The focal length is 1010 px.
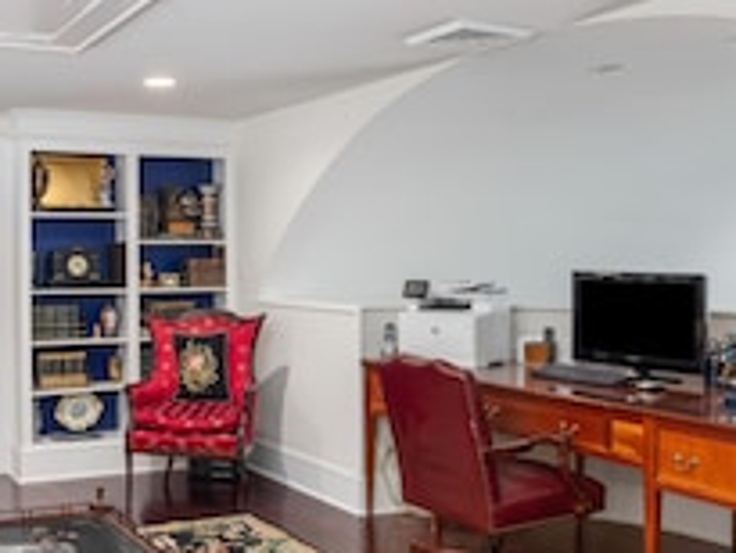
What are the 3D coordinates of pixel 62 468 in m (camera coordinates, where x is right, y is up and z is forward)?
(-1.89, -1.19, 5.93)

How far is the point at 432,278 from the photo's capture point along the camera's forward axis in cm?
619

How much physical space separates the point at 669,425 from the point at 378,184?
2.58 m

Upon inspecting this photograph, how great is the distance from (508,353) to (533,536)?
2.93 ft

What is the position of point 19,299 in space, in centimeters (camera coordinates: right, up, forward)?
(-214, -14, 589)

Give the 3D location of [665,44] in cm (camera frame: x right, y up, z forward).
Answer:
(116, 92, 453)

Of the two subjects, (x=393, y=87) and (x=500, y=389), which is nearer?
(x=500, y=389)

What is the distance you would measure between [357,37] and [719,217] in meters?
3.32

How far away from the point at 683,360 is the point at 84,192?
3.69 meters

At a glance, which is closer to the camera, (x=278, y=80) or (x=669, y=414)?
(x=669, y=414)

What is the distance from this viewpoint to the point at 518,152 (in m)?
5.74

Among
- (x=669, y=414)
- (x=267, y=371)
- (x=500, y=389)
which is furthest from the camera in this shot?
(x=267, y=371)

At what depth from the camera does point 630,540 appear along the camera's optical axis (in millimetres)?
4708

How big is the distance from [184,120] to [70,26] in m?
2.53

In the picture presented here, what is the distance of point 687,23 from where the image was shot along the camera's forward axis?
13.2ft

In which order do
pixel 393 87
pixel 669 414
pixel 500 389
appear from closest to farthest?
pixel 669 414
pixel 500 389
pixel 393 87

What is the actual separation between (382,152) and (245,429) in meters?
1.63

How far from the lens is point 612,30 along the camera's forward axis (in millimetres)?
4274

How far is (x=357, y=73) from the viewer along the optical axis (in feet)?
16.3

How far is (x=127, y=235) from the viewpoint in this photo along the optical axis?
6.21 m

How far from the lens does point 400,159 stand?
5579 mm

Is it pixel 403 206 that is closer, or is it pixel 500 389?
pixel 500 389

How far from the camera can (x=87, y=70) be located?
4.60 meters
